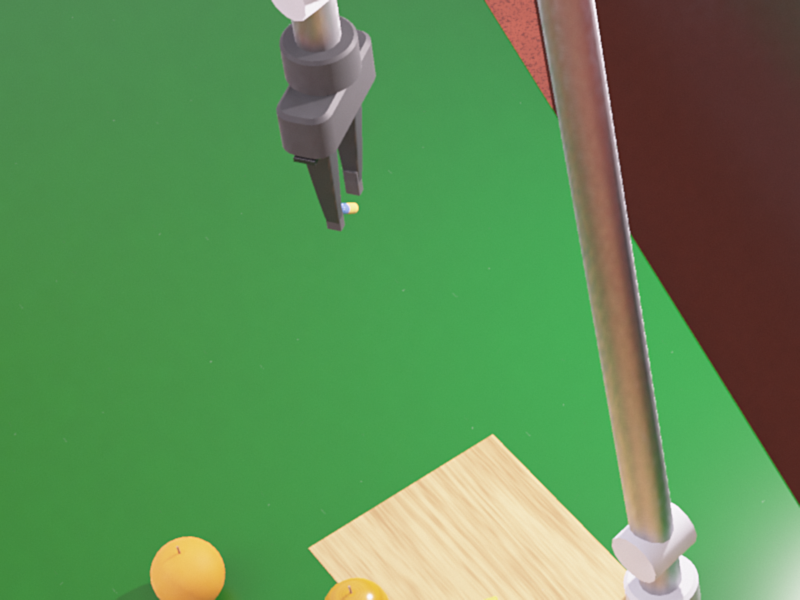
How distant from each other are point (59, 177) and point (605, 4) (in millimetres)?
825

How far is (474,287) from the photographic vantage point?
8.960 ft

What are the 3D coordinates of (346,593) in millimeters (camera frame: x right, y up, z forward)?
(-52, -285, 2382)

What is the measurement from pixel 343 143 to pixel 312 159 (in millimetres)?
105

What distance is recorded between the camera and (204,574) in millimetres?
2439

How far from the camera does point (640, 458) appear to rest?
7.232ft

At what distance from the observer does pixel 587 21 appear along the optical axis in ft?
6.08

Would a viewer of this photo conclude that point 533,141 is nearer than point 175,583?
No

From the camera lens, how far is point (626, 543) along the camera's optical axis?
7.537ft

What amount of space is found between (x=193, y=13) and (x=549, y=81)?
888 mm

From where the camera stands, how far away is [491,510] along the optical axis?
2503 mm

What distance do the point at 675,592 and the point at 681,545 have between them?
0.06 metres

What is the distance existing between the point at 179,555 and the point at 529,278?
0.54 meters

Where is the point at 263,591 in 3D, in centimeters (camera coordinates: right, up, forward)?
(-13.8, -29.5, 248.2)

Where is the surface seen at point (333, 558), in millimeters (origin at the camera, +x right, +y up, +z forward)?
(-68, -263, 2495)

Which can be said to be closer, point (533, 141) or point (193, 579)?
point (193, 579)

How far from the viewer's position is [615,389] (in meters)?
2.14

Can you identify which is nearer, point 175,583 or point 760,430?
point 175,583

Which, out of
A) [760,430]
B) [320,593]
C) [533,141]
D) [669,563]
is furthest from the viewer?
[760,430]

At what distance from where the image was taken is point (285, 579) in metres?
2.49

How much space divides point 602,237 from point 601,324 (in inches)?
4.28

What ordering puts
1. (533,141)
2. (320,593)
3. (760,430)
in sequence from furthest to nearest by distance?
(760,430) → (533,141) → (320,593)

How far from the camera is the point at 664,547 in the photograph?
7.524 ft
